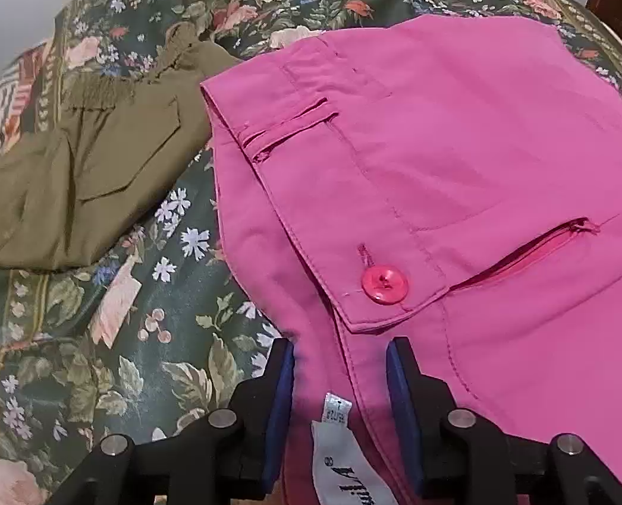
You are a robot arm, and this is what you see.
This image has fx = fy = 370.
Question: From the camera, how far is the spot at pixel column 208, row 268? Answer in a sentence.
Answer: Relative to the camera, the spot at pixel column 208, row 268 sits at a depth of 6.1 inches.

Question: From the camera, how far is the spot at pixel column 561, row 423? Answer in a sentence.
Answer: Relative to the camera, the spot at pixel column 561, row 423 sits at a depth of 3.9 inches.

Question: From the camera, how far is the spot at pixel column 263, row 260? Answer in a sentence.
Answer: Relative to the camera, the spot at pixel column 263, row 260 sits at a depth of 5.4 inches.

Question: From the camera, how far is the spot at pixel column 490, row 304? Answer in a sentence.
Answer: Relative to the camera, the spot at pixel column 490, row 304 sits at a depth of 5.0 inches.

